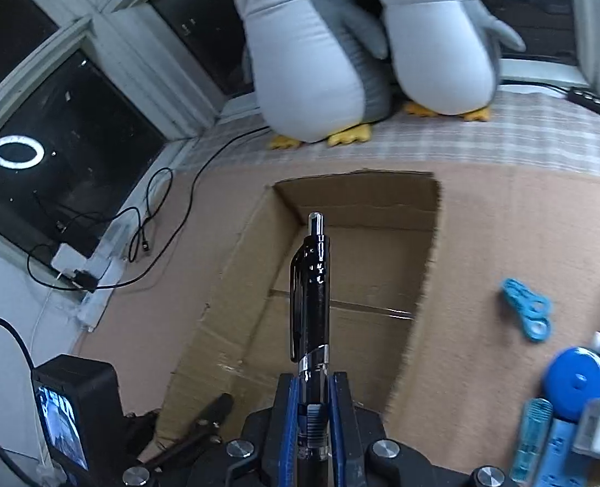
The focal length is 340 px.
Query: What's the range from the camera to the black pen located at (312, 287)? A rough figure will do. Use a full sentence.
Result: Relative to the camera, the black pen located at (312, 287) sits at a depth of 0.13 m.
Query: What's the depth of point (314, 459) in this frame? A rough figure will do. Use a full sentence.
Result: The camera sees point (314, 459) at a depth of 0.10 m.
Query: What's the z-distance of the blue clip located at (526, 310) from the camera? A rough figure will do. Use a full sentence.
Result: The camera's distance to the blue clip located at (526, 310) comes out to 0.18 m.
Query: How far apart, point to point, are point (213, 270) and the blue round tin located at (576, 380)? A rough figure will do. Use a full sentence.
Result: The real-world distance between point (213, 270) and the blue round tin located at (576, 380) is approximately 0.38 m.
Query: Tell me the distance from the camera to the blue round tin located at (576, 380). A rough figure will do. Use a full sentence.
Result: The camera is separated from the blue round tin located at (576, 380) by 0.15 m.
